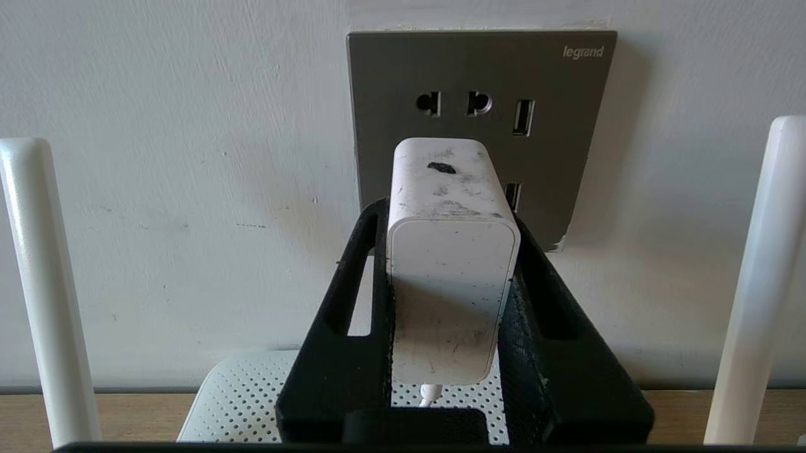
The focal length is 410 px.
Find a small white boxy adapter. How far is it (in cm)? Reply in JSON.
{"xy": [451, 233], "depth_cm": 9.3}
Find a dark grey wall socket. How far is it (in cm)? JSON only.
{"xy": [502, 89], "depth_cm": 15.4}
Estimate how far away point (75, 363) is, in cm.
14.8
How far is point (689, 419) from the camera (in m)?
0.236
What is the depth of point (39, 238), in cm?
13.7
